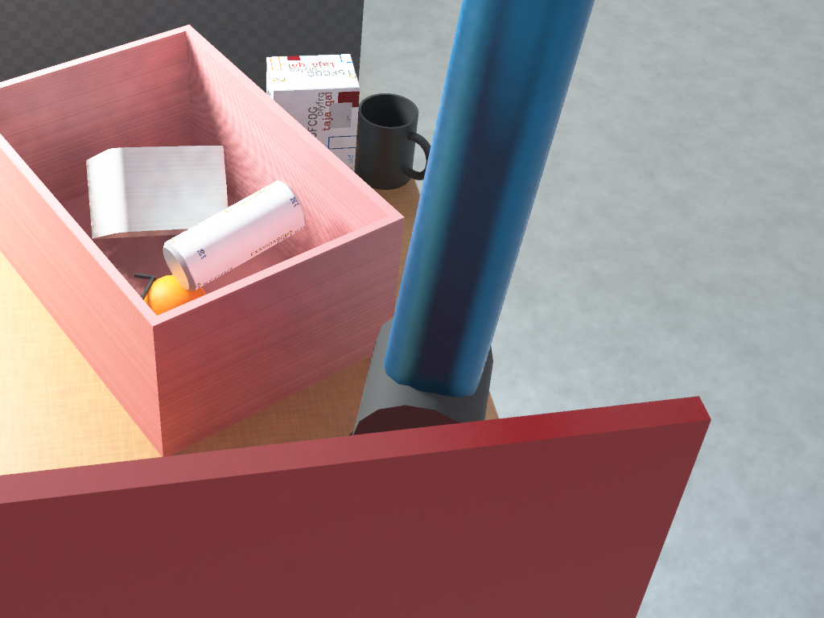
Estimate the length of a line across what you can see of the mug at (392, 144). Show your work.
Real size ≈ 10.8 cm
Endpoints: (390, 189), (396, 94)
Apparent size = √((396 − 390)² + (189 − 94)²) = 95 px
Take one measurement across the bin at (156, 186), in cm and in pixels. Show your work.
Real size ≈ 8.6 cm
Endpoints: (154, 146), (159, 235)
Apparent size = √((159 − 154)² + (235 − 146)²) = 89 px
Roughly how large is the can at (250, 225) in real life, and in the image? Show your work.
Real size ≈ 13.9 cm
Endpoints: (171, 271), (298, 198)
Apparent size = √((298 − 171)² + (271 − 198)²) = 146 px
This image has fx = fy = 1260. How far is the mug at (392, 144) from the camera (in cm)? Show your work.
Distance from the camera = focal length × real size ÷ apparent size = 1260 × 10.8 ÷ 95 = 143.2 cm
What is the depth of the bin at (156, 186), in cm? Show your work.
Distance from the camera = focal length × real size ÷ apparent size = 1260 × 8.6 ÷ 89 = 121.8 cm
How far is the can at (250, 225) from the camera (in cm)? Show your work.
Distance from the camera = focal length × real size ÷ apparent size = 1260 × 13.9 ÷ 146 = 120.0 cm
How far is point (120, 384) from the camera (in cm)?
115.7
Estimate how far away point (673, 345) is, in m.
2.586
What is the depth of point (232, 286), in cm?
106.4
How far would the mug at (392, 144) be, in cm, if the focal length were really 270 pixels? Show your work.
Distance from the camera = focal length × real size ÷ apparent size = 270 × 10.8 ÷ 95 = 30.7 cm
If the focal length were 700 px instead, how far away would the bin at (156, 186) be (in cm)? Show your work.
Distance from the camera = focal length × real size ÷ apparent size = 700 × 8.6 ÷ 89 = 67.6 cm
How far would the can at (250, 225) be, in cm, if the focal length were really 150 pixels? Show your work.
Distance from the camera = focal length × real size ÷ apparent size = 150 × 13.9 ÷ 146 = 14.3 cm
